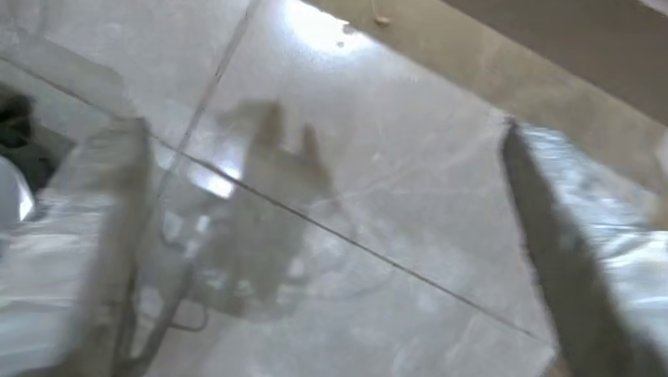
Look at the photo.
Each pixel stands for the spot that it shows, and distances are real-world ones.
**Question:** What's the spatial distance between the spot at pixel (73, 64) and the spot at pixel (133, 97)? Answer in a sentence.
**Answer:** The Euclidean distance from the spot at pixel (73, 64) to the spot at pixel (133, 97) measures 8.4 cm.

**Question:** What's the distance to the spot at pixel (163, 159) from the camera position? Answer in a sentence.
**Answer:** From where the picture was taken, the spot at pixel (163, 159) is about 75.8 cm away.

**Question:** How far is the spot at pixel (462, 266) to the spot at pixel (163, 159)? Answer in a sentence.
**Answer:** The estimated distance from the spot at pixel (163, 159) to the spot at pixel (462, 266) is 41.1 cm.

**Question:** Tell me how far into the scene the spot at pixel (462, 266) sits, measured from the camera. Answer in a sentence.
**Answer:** From the viewpoint of this photo, the spot at pixel (462, 266) is 79.6 cm away.

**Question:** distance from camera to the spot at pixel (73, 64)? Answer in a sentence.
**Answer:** The depth at the spot at pixel (73, 64) is 71.8 cm.

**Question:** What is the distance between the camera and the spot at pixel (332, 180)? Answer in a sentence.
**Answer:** The spot at pixel (332, 180) appears at a camera distance of 76.4 cm.

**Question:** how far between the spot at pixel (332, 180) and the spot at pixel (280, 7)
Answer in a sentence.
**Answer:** The spot at pixel (280, 7) lies at a distance from the spot at pixel (332, 180) of about 22.1 cm.

